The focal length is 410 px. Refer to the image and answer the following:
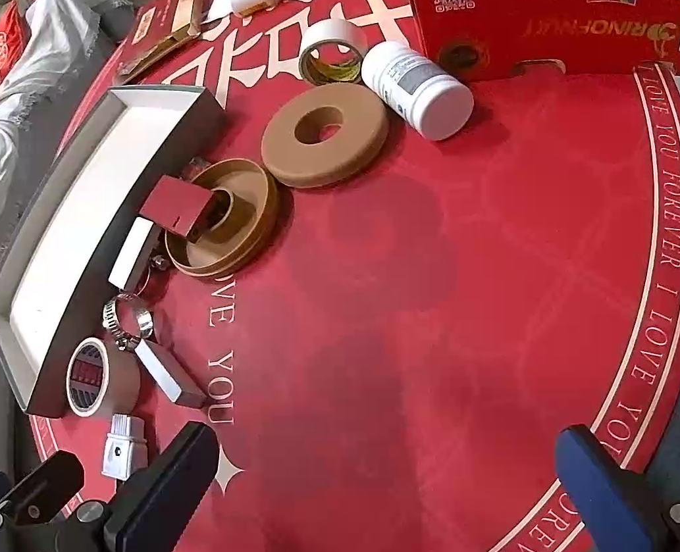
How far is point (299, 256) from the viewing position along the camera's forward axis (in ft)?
0.750

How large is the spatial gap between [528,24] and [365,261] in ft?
0.573

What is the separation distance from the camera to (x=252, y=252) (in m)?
0.234

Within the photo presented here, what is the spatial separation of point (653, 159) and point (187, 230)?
280mm

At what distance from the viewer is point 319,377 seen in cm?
19.7

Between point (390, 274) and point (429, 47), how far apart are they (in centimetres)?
14.2

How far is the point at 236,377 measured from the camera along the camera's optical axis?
213 mm

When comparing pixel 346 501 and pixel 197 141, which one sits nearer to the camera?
pixel 346 501

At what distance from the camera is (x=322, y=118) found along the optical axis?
258mm

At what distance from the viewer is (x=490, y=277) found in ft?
0.615

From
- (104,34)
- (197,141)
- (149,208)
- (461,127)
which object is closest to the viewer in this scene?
(461,127)

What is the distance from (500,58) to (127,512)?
282 millimetres

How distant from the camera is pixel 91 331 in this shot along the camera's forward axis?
10.66 inches

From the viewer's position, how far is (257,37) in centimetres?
35.8

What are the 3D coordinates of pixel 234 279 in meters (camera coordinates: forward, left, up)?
(0.239, 0.063, -0.001)

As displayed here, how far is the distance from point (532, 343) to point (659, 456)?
0.274 feet

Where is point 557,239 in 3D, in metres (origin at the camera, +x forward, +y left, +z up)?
(0.182, -0.108, 0.020)

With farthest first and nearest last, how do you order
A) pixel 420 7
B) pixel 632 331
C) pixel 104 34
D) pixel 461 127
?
pixel 104 34 → pixel 461 127 → pixel 420 7 → pixel 632 331

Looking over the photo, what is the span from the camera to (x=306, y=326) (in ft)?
0.691

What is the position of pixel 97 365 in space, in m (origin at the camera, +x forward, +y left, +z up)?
(0.242, 0.171, -0.058)

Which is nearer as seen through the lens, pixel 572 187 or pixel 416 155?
pixel 572 187

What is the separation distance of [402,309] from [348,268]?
0.126 ft
